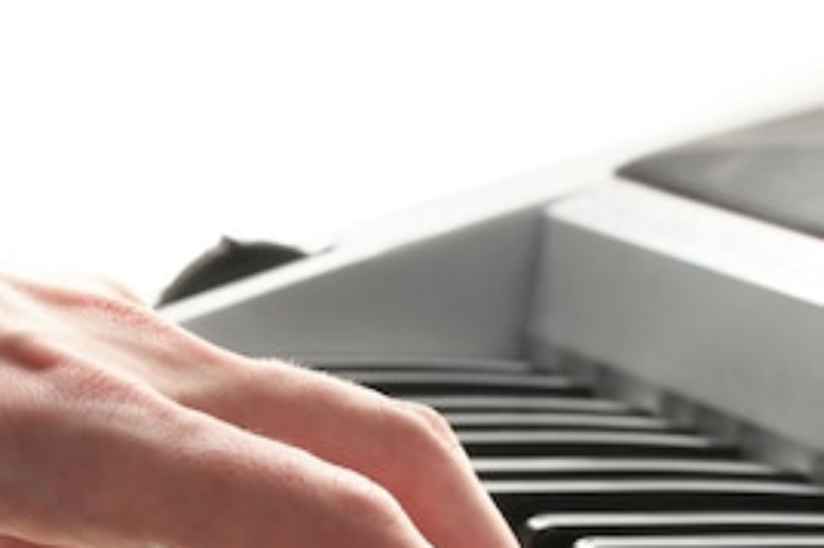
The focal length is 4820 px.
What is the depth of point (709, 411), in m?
1.139
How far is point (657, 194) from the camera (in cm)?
122.5
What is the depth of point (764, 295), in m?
1.111
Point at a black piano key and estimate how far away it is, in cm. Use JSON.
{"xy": [626, 469], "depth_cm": 109.4}
